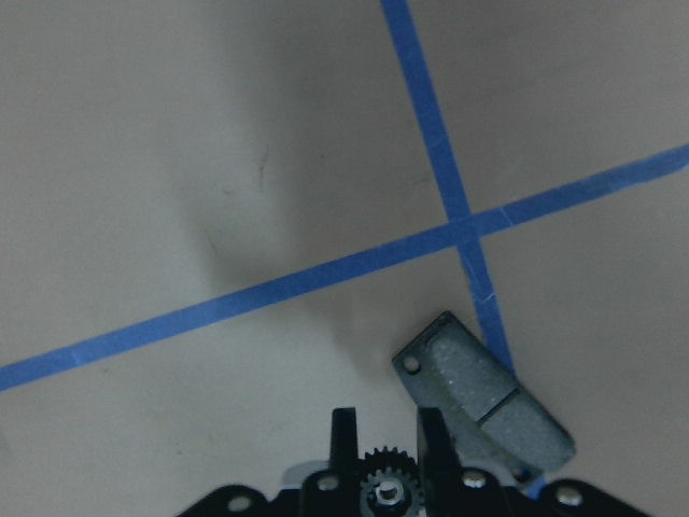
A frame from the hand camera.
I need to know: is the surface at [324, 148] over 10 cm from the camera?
yes
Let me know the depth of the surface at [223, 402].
21.6 cm
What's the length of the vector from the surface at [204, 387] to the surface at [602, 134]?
19.9 cm
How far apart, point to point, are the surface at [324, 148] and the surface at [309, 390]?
10.3 cm
